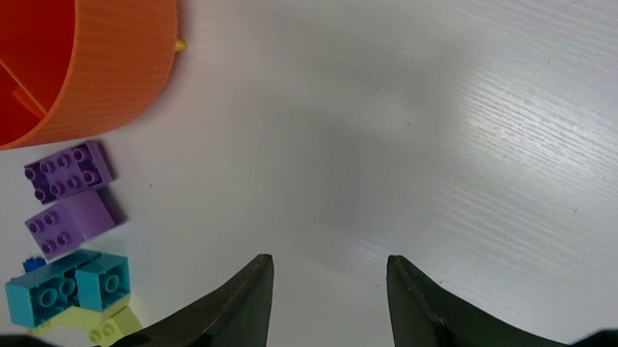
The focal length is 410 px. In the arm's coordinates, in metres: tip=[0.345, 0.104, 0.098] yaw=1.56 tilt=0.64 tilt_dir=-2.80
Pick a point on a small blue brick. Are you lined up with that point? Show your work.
Small blue brick: at (104, 277)
Spot straight below the gripper: (374, 195)
Gap right in the picture ~ -0.197 m
Gap up in the picture ~ -0.069 m
Picture right, in the arm's axes = (cos(yaw), sin(yaw)) = (cos(1.56), sin(1.56)) = (0.011, 1.000)
Picture up, in the arm's axes = (-sin(yaw), cos(yaw)) = (-1.000, 0.011)
Move = gap right * picture right + gap up * picture up = -0.197 * (0.011, 1.000) + (-0.069) * (-1.000, 0.011) = (0.067, -0.198) m
Goal = tip + move = (0.345, 0.104) + (0.067, -0.198) = (0.412, -0.094) m
Length of the move = sqrt(0.067**2 + (-0.198)**2) = 0.209 m
Lined up (within 0.02 m)? 0.209 >= 0.02, so no
